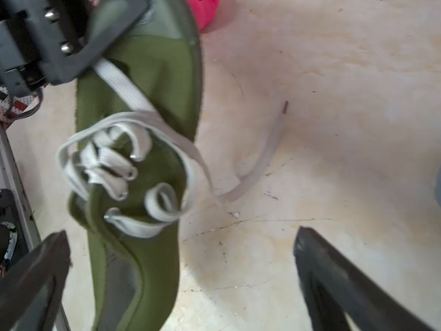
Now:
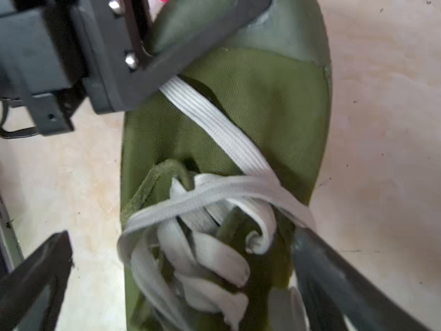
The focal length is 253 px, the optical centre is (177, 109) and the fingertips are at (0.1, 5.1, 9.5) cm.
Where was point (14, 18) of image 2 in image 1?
out of view
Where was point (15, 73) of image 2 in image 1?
out of view
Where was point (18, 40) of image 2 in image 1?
out of view
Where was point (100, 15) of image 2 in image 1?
[41, 21]
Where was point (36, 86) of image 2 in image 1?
[6, 65]
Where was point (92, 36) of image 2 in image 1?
[38, 35]
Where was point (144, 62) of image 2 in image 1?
[78, 49]
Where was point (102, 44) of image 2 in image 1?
[45, 39]
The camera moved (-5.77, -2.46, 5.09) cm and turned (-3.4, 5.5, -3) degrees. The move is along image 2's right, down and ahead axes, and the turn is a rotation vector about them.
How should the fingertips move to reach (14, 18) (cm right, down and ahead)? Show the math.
In image 1: out of view, so can't triangulate
Estimated depth: about 8.8 cm
Right of the camera: about -5.7 cm
Down from the camera: about -2.9 cm
From the fingertips = (right, down, depth) - fingertips = (-5.7, -2.9, 8.8) - (0.1, 5.1, 9.5) = (-5.8, -8.0, -0.7) cm
If I closed now, would that point be between the fingertips? no
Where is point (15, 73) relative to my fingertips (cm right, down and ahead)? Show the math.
In image 1: out of view, so can't triangulate
Estimated depth: about 9.6 cm
Right of the camera = (x - centre x) * depth / focal length = (15 - 177) * 9.6 / 253 = -6.1 cm
Down from the camera = (y - centre y) * depth / focal length = (73 - 109) * 9.6 / 253 = -1.4 cm
From the fingertips = (right, down, depth) - fingertips = (-6.1, -1.4, 9.6) - (0.1, 5.1, 9.5) = (-6.2, -6.5, 0.1) cm
If I closed now, would that point be between the fingertips? no
